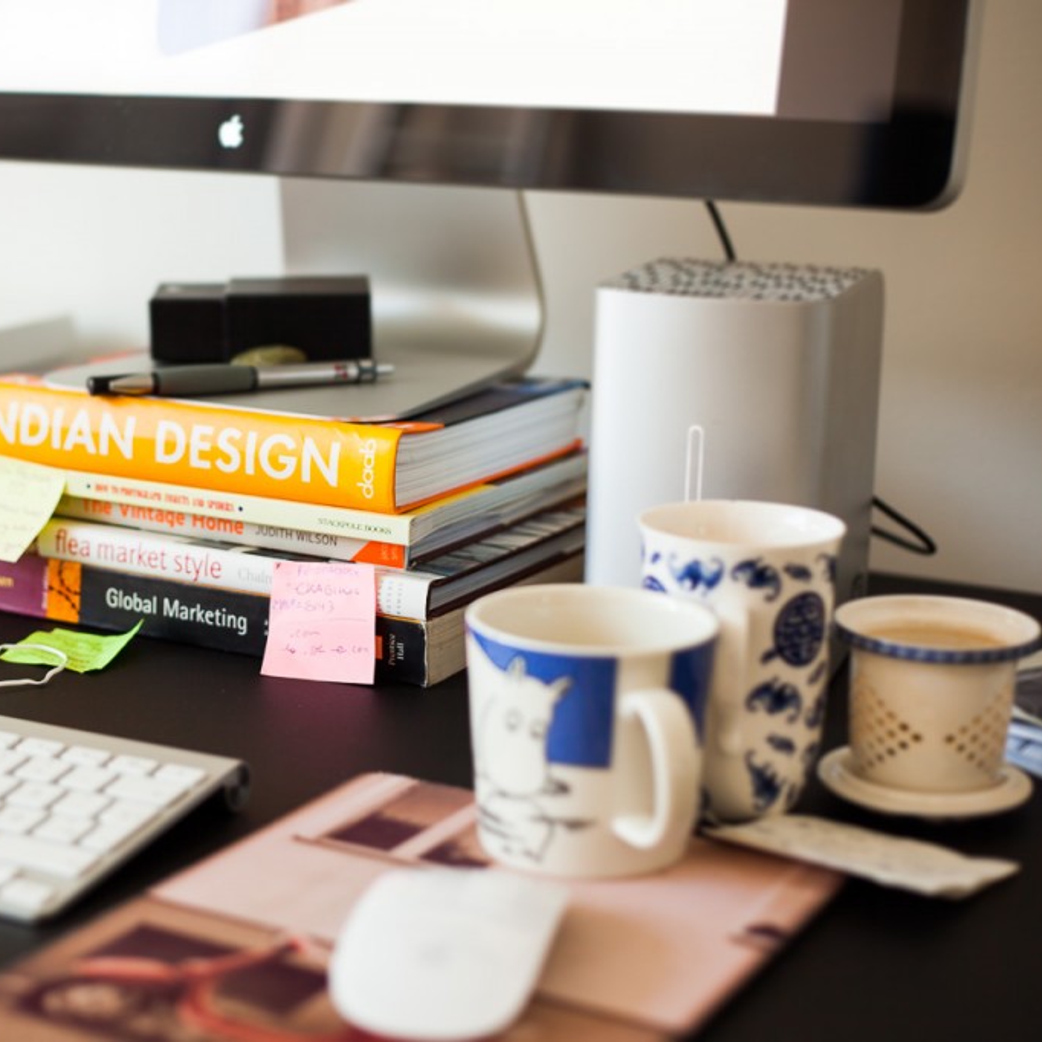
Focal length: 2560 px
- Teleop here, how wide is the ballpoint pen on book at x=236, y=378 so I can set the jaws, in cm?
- About 1.3 cm
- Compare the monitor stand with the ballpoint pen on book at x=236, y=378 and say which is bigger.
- The monitor stand
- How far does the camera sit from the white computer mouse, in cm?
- About 80.2 cm
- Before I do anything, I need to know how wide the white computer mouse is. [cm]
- About 5.6 cm
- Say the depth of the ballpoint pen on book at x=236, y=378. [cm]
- About 117.2 cm
